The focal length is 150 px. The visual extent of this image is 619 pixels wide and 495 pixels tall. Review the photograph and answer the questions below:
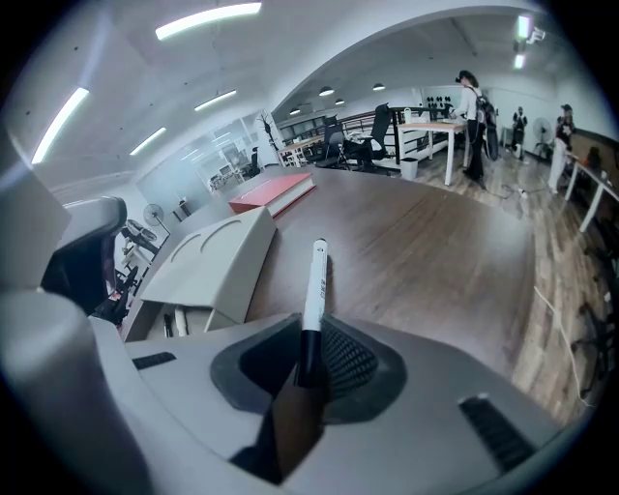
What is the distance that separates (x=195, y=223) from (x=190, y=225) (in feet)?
0.223

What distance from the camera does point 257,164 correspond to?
15.275 feet

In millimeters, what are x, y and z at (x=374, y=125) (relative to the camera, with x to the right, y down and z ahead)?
(915, -1729, 1665)

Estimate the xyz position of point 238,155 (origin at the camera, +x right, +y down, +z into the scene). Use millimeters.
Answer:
(-2462, -3015, 4169)

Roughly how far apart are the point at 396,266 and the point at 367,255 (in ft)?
0.113

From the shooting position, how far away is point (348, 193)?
0.939ft

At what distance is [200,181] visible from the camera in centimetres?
386.9

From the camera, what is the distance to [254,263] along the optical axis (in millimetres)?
180

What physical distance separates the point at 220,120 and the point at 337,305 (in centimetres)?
586.0

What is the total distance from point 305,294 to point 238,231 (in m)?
0.129

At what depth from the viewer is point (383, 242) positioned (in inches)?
6.58

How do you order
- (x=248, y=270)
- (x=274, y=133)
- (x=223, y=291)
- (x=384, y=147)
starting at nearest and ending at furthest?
(x=223, y=291), (x=248, y=270), (x=384, y=147), (x=274, y=133)

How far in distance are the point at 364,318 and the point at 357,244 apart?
9.3 centimetres

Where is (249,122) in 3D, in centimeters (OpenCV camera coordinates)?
(-208.6, -408.8, 380.6)

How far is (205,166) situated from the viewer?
376.0 cm

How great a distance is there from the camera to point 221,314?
0.117m

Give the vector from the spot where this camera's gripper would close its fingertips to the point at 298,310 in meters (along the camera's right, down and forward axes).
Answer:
(-0.006, 0.012, 0.030)

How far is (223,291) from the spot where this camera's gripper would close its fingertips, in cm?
7.8

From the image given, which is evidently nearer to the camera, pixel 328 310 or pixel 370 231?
pixel 328 310

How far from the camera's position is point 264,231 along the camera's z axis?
0.719ft

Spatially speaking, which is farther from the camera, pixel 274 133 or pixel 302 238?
pixel 274 133

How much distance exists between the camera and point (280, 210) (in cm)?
31.8

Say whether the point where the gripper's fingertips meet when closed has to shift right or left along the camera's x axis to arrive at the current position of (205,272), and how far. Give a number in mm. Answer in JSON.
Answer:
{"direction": "left", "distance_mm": 115}

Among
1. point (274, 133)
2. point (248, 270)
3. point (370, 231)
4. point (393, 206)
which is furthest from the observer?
point (274, 133)

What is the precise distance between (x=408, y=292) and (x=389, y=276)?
0.025 metres

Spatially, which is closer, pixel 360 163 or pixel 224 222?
pixel 224 222
